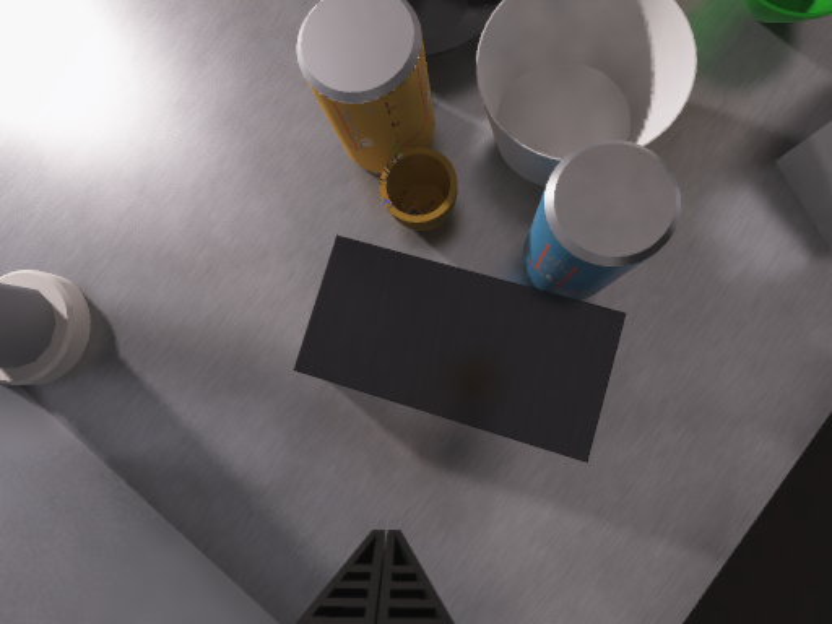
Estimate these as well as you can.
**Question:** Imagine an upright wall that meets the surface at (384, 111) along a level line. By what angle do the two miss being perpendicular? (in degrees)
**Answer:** 90

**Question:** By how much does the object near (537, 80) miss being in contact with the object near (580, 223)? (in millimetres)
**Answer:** 5

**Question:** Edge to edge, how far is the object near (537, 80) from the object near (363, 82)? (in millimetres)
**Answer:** 31

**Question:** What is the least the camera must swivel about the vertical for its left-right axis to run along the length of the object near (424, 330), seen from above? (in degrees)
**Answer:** 17

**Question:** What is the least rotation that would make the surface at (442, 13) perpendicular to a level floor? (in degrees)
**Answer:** 90

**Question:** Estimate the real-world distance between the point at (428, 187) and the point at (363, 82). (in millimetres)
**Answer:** 112

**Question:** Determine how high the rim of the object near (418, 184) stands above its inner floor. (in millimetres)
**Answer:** 39

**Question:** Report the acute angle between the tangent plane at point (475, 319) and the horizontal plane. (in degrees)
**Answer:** 0

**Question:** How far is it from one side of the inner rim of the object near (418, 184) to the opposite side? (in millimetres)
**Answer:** 44

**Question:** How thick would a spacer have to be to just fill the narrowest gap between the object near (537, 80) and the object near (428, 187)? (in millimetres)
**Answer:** 35

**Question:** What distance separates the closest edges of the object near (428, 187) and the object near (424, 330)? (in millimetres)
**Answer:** 23

